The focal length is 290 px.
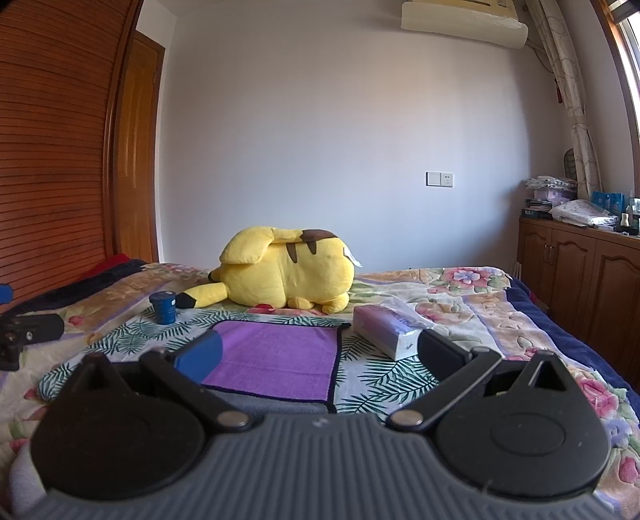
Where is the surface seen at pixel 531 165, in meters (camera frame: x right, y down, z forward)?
(1.333, -0.614, 1.468)

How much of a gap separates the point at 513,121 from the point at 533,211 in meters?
0.600

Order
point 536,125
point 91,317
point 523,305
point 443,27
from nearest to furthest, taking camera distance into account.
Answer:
point 91,317 < point 523,305 < point 443,27 < point 536,125

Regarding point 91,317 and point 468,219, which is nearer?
point 91,317

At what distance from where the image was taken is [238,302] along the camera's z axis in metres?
0.759

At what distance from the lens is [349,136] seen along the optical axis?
5.290ft

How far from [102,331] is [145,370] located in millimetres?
663

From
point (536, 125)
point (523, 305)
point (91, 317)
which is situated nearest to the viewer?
point (91, 317)

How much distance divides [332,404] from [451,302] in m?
0.563

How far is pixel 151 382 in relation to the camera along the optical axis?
2.92 inches

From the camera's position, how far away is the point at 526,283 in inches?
57.42

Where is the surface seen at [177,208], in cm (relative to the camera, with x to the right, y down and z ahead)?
(-98.6, -36.8, 183.9)

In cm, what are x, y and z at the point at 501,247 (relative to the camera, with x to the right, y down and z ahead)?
(112.4, -8.9, 160.5)

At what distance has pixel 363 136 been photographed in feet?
5.258

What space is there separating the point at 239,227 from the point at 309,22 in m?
1.454

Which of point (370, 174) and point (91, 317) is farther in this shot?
point (370, 174)

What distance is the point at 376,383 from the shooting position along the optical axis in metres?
0.416

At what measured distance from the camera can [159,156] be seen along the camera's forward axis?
1.777 metres

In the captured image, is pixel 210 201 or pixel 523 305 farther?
pixel 210 201

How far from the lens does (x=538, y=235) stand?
132.9 cm

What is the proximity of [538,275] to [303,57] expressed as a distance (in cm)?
190.6

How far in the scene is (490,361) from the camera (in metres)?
0.076

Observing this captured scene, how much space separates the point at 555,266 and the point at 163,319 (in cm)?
164.8
